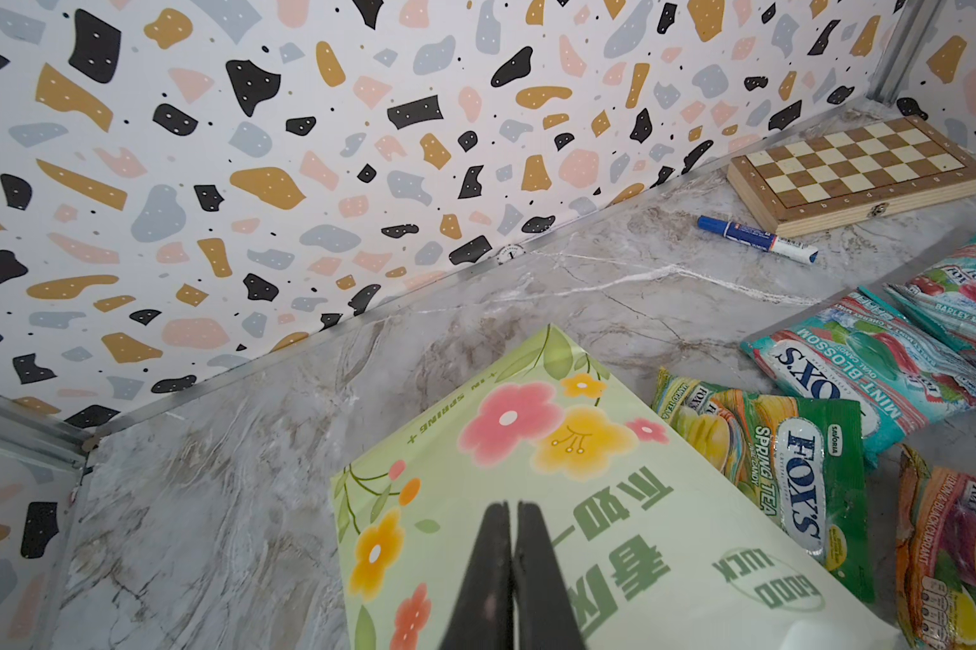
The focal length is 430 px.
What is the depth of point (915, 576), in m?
0.29
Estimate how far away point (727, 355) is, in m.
0.43
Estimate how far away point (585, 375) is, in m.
0.25
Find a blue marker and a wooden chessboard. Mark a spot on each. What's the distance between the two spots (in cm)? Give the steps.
Blue marker: at (741, 232), depth ~ 50.3 cm
Wooden chessboard: at (847, 177), depth ~ 50.7 cm
Difference across the image ~ 14.3 cm
Depth difference = 50.7 - 50.3 = 0.4 cm
Distance = sqrt(difference across the image**2 + depth difference**2) = sqrt(14.3**2 + 0.4**2) = 14.3 cm
